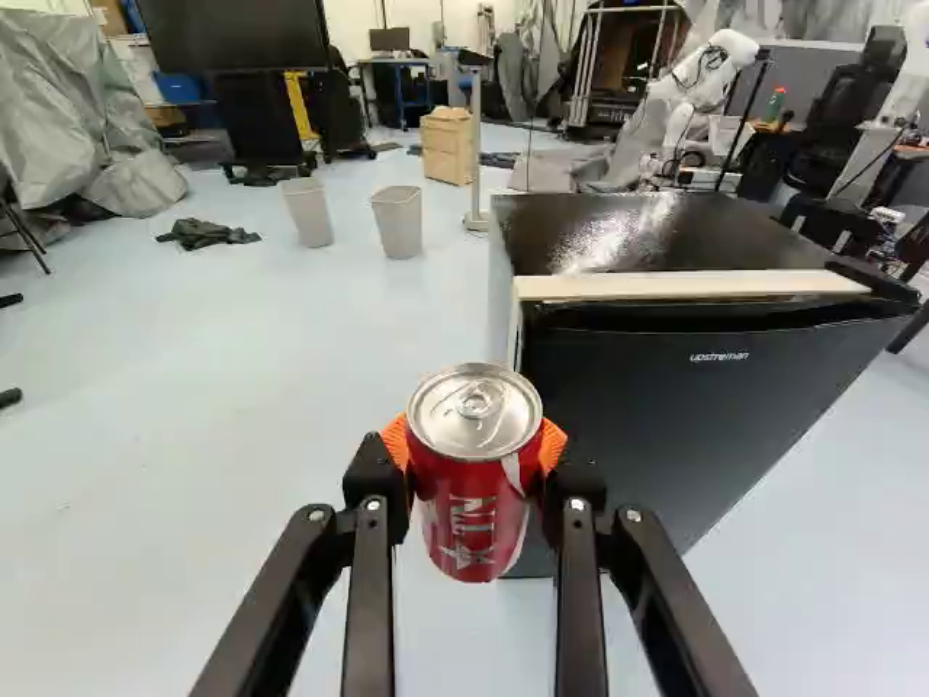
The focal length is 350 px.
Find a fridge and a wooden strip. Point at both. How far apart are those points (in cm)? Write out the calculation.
Fridge: pixel (685, 333), depth ≈ 38.2 cm
Wooden strip: pixel (778, 282), depth ≈ 41.4 cm
Gap across the image ≈ 15.0 cm
Depth gap = 41.4 - 38.2 = 3.2 cm
Total distance = √(gap across the image² + depth gap²) = √(15.0² + 3.2²) = 15.3 cm
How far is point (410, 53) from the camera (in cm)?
535.9
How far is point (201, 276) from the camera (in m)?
2.083
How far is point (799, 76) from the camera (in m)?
2.391
